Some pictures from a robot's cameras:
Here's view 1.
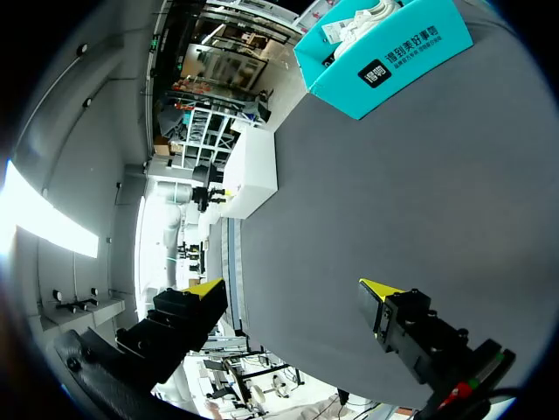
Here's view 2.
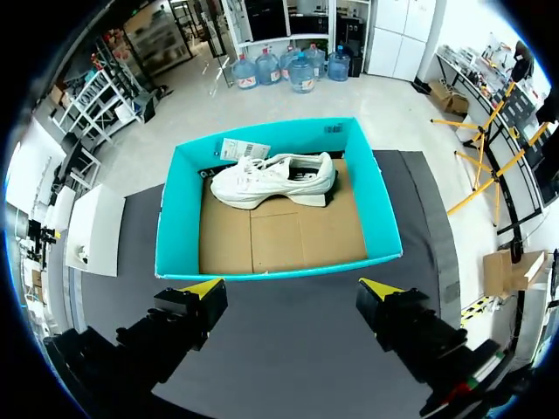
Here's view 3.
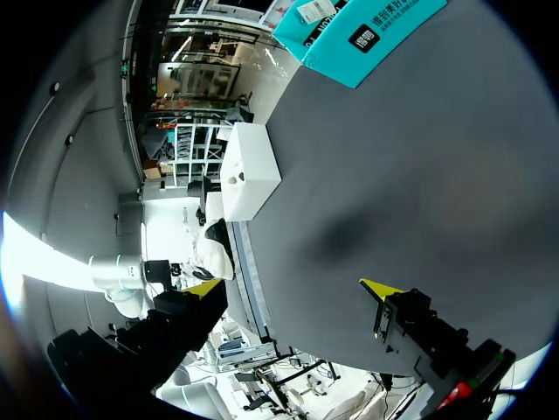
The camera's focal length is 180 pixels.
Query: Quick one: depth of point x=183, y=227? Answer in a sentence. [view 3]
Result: By my estimate, point x=183, y=227 is 4.204 m from the camera.
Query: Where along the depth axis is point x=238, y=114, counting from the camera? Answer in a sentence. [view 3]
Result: The estimated depth of point x=238, y=114 from the camera is 3.001 m.
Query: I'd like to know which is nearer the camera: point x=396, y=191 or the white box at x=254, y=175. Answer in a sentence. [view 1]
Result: In the comparison between point x=396, y=191 and the white box at x=254, y=175, the closer to the camera is point x=396, y=191.
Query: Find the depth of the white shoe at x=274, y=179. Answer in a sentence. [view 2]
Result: From where the picture was taken, the white shoe at x=274, y=179 is about 0.340 m away.
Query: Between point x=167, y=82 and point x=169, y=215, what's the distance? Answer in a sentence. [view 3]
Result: The vector from point x=167, y=82 to point x=169, y=215 has a length of 3.816 m.
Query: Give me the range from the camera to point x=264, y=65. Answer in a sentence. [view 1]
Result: The estimated depth of point x=264, y=65 from the camera is 3.842 m.
